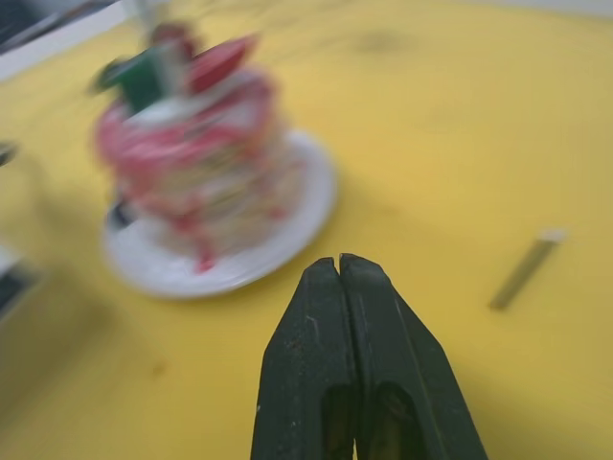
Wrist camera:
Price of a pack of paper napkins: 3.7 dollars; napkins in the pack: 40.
<question>Is the point at 411,367 less than 0.035 m away from where the picture was taken? Write 1 for yes and 0 for no.</question>
<answer>0</answer>
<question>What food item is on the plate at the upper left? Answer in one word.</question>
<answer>Cake</answer>
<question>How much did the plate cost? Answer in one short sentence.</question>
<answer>I can't tell the plate's price from the photo.</answer>
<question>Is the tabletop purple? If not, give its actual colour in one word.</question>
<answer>Yellow</answer>
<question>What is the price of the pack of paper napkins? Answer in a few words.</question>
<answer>3.7 dollars</answer>
